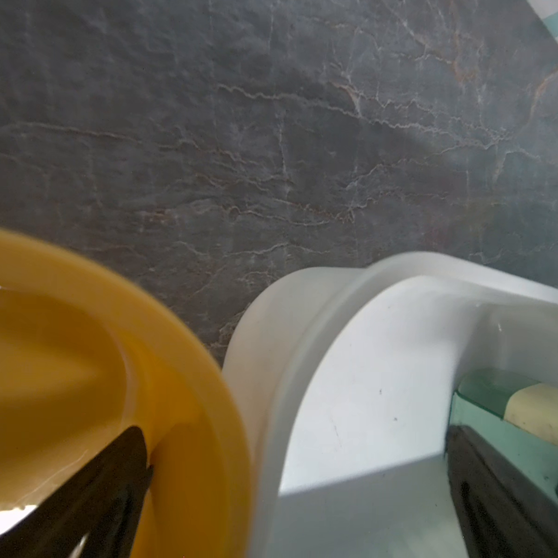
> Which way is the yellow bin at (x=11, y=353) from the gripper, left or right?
Measured against the claw, the yellow bin at (x=11, y=353) lies left.
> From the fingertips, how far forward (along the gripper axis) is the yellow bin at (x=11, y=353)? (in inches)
For the fingertips to be even with the yellow bin at (x=11, y=353), the arm must advance 0.2 inches.
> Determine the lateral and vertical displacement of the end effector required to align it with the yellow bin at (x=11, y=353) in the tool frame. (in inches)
The sideways and vertical offset from the gripper's axis to the yellow bin at (x=11, y=353) is 3.1 inches to the left and 1.1 inches up.
